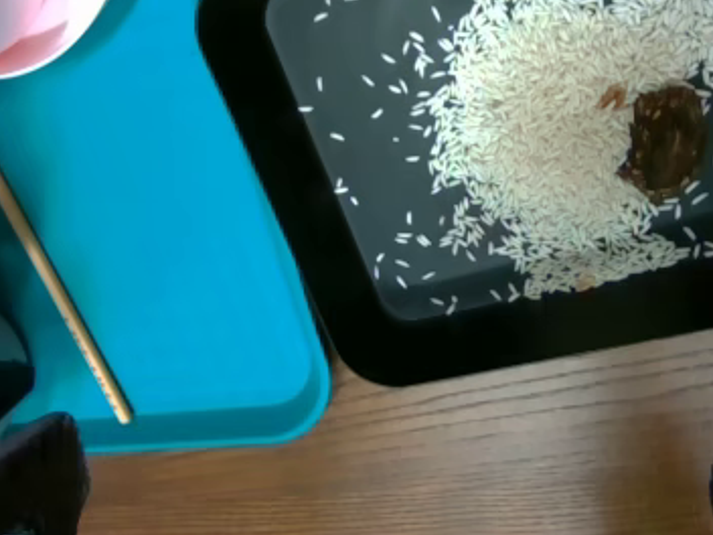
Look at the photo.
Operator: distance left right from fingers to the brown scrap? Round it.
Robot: Right 0.10 meters
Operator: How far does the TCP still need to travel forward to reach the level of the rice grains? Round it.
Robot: Around 0.19 meters
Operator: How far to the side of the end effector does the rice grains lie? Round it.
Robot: Right 0.06 meters
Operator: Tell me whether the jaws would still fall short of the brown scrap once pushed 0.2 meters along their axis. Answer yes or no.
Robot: No
